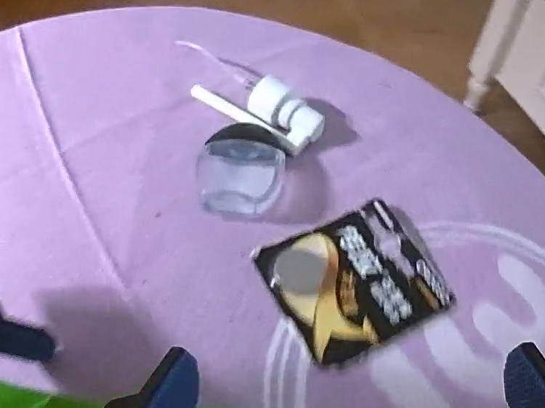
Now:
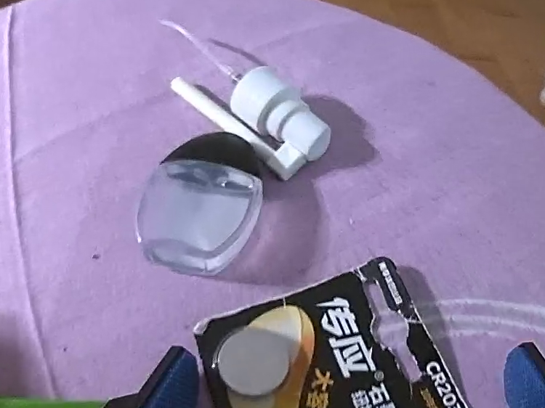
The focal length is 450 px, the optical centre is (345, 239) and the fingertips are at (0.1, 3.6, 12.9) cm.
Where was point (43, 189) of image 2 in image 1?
[97, 171]
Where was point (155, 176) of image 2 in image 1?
[201, 154]
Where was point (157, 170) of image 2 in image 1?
[202, 150]
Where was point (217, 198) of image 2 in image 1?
[250, 168]
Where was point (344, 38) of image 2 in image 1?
[320, 54]
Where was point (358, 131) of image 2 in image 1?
[341, 120]
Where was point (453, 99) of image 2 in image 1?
[405, 96]
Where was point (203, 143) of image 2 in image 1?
[234, 129]
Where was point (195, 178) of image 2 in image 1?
[230, 155]
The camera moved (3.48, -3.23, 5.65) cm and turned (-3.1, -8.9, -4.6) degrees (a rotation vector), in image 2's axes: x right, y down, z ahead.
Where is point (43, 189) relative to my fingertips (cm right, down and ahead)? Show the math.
Same point in image 1: (97, 171)
Lens distortion: too large to triangulate
Depth by eye ~ 14.9 cm
Right of the camera ~ -12.0 cm
Down from the camera ~ -2.0 cm
Offset = (right, down, depth) - fingertips = (-12.0, -2.0, 14.9) - (0.1, 3.6, 12.9) = (-12.1, -5.6, 2.0) cm
Would closing now pinch that exact spot? no
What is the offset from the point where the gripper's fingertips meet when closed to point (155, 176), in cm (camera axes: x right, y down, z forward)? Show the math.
Same point in image 1: (201, 154)
Lens distortion: large, but it has little effect on this depth
Corrected for the turn = (201, 154) rotated by (3.1, 8.9, 4.6) degrees = (282, 124)
Shift in x = 282 - 155 = 127 px
Pixels from centre = 282 - 345 = -63 px
Depth = (focal length * move right - pixels from centre * move ahead) / shift = (450 * 3.48 - (-63) * 5.65) / 127 = (1566 - (-355.95)) / 127 = 1921.95 / 127 = 15.1 cm
Right of the camera ~ -6.9 cm
Down from the camera ~ -2.3 cm
Offset = (right, down, depth) - fingertips = (-6.9, -2.3, 15.1) - (0.1, 3.6, 12.9) = (-7.0, -5.9, 2.2) cm
Would closing now pinch that exact spot? no
